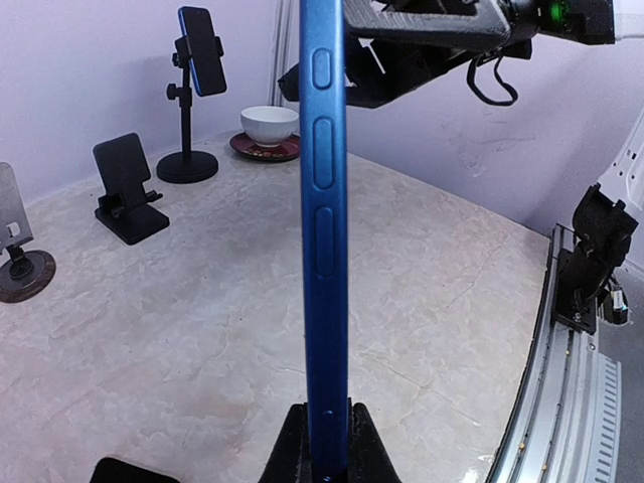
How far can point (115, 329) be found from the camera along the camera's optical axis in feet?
0.990

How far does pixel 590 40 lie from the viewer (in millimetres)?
178

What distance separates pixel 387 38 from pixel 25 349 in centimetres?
39.5

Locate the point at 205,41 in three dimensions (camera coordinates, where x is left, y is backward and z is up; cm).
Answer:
(17.6, -45.7, 30.1)

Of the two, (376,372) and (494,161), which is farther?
(494,161)

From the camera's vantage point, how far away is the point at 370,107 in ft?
0.781

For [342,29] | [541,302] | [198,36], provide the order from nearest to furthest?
[342,29] → [541,302] → [198,36]

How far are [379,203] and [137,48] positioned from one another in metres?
0.523

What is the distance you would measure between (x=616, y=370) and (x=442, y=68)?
0.404m

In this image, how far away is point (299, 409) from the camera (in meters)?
0.086

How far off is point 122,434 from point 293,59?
862mm

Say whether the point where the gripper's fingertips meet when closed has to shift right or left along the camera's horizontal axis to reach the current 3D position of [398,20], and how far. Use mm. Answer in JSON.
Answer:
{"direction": "right", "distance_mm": 31}

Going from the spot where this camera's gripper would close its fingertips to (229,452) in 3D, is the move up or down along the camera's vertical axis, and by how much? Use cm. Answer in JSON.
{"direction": "down", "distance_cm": 10.6}

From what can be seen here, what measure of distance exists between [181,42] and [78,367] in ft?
1.437

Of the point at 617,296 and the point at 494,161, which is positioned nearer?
the point at 617,296

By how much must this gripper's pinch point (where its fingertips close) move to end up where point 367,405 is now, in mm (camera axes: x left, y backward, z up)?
(-36, -183, -86)

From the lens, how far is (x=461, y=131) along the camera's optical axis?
660mm

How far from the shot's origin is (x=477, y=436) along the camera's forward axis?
0.254 m

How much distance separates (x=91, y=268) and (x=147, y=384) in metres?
0.187

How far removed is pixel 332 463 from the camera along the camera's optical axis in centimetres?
6.8

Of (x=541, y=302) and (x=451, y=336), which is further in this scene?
(x=541, y=302)

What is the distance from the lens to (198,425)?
241mm

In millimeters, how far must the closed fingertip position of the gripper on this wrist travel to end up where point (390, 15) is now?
154

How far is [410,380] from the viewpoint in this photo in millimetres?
301

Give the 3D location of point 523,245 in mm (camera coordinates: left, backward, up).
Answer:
(-332, -524, -5)

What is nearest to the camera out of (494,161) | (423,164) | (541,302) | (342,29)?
(342,29)

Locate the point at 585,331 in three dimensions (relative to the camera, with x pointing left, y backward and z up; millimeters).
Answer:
(-335, -358, -114)
